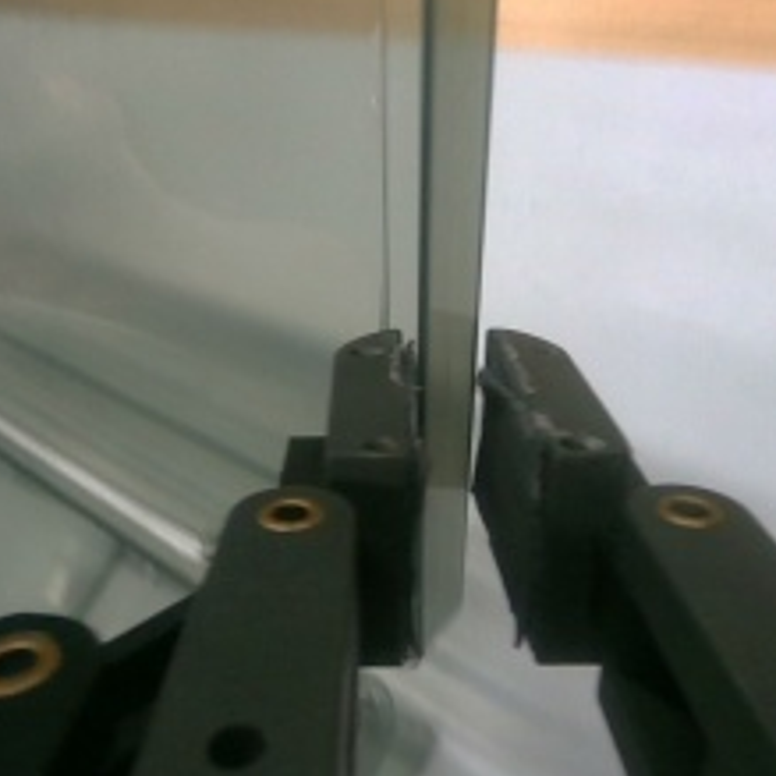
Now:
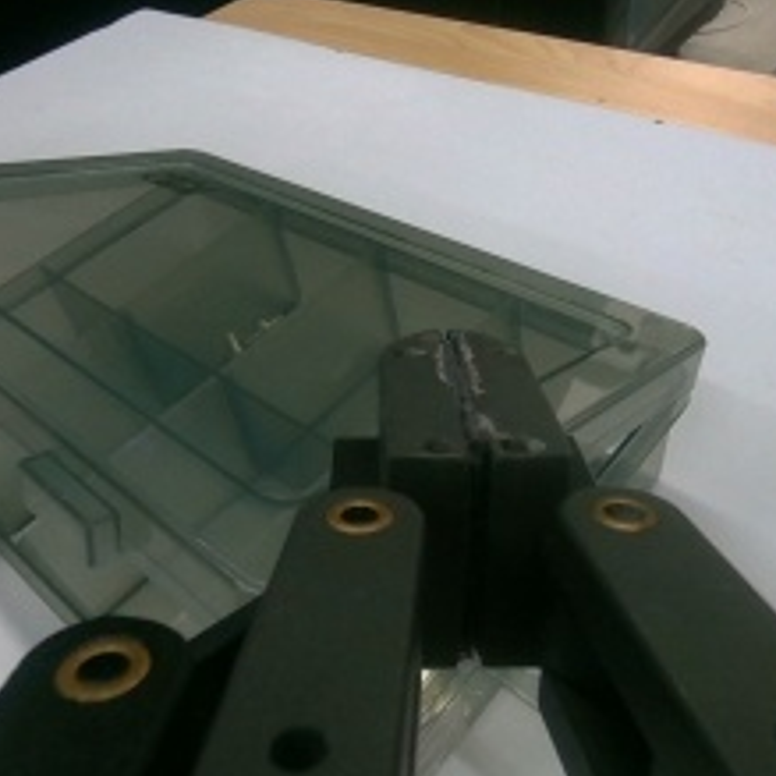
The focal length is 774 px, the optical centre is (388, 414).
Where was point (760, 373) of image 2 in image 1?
hidden
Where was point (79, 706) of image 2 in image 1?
on the gripper
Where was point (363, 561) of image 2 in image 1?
on the gripper
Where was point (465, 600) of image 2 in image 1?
on the gripper
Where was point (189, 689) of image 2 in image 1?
on the gripper
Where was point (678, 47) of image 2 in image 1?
out of view
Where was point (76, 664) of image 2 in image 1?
on the gripper
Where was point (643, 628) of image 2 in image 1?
on the gripper
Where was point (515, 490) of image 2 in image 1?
on the gripper
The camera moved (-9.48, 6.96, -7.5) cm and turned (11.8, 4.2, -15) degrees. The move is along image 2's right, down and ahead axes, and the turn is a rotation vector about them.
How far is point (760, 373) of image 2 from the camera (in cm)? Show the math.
Match in image 1: hidden, so can't triangulate
Estimated depth ≈ 22.9 cm
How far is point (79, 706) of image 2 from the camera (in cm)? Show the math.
Match in image 1: it moves with the camera, so can't triangulate
Estimated depth ≈ 5.4 cm
